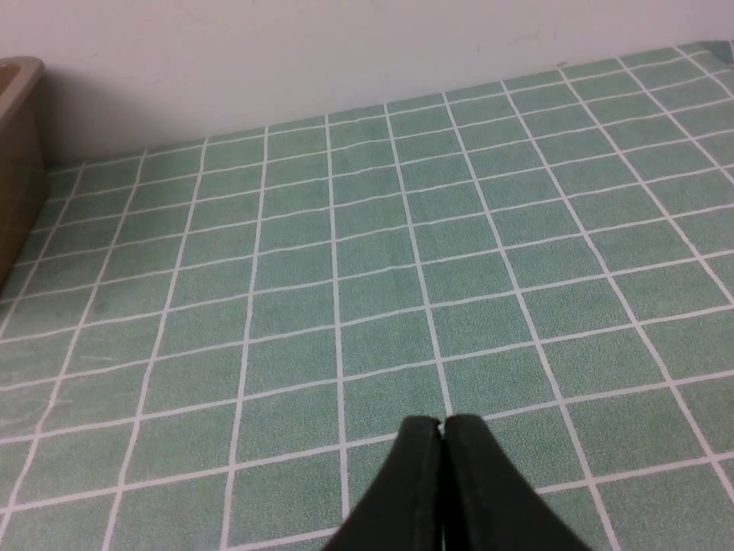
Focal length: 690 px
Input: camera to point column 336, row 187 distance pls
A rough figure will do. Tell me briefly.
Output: The depth is 47 cm.
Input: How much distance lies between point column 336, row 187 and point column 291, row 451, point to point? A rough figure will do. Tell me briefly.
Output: I'd say 21 cm.
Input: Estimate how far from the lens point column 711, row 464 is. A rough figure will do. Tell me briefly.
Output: Point column 711, row 464 sits about 27 cm away.
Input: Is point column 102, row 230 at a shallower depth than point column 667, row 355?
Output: nope
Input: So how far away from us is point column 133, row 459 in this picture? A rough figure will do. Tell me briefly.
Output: Looks like 31 cm.
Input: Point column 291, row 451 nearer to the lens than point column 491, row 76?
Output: yep
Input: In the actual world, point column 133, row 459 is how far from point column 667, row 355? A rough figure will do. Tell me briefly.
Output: Around 25 cm.
